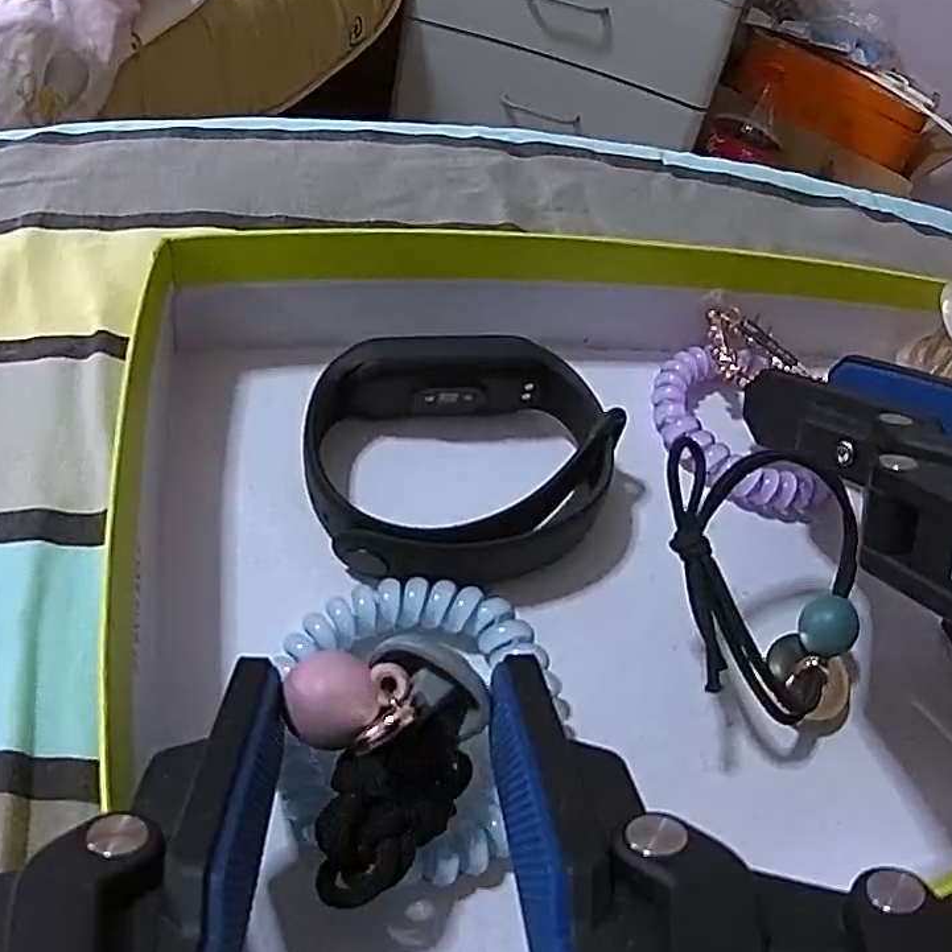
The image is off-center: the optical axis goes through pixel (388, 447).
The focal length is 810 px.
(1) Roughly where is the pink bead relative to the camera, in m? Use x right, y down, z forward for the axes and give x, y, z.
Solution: -0.007, 0.032, 0.112
